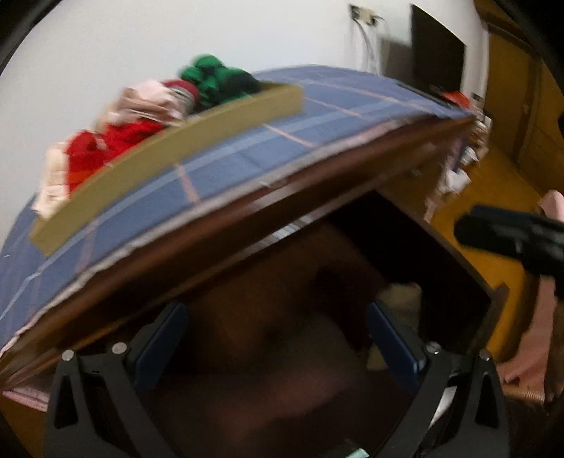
**How far away does the blue checked cloth at pixel (246, 141) sit from the point where this was shot?
A. 33.7 centimetres
B. 17.1 centimetres**
B.

**How far away does the shallow cardboard tray at pixel (169, 166) sit from the point where this was shot?
A. 16.5 centimetres
B. 10.8 centimetres**
A.

**How far away does the dark wooden dresser at pixel (317, 183) sit from the point where this was shot?
A. 3.1 centimetres
B. 6.6 centimetres
C. 14.2 centimetres
D. 1.4 centimetres**
C.

**How far away does the pale folded garment at pixel (401, 299) sit from the point where this was shot?
A. 10.6 centimetres
B. 20.2 centimetres**
B.

**How far away does the spot at (282, 370) sit from the point where this was shot?
A. 8.1 centimetres
B. 12.3 centimetres
C. 5.4 centimetres
D. 18.6 centimetres**
D.

**How far away does the spot at (132, 119) sit from the point where this was shot?
A. 14.0 centimetres
B. 87.9 centimetres
C. 25.9 centimetres
D. 47.7 centimetres**
A.

**Is the spot at (331, 399) further back in the scene than the spot at (231, 214)?
A. No
B. Yes**
B.

**Which has more distance from the camera: the spot at (223, 385) or the spot at (282, 219)?
A. the spot at (282, 219)
B. the spot at (223, 385)**
B.

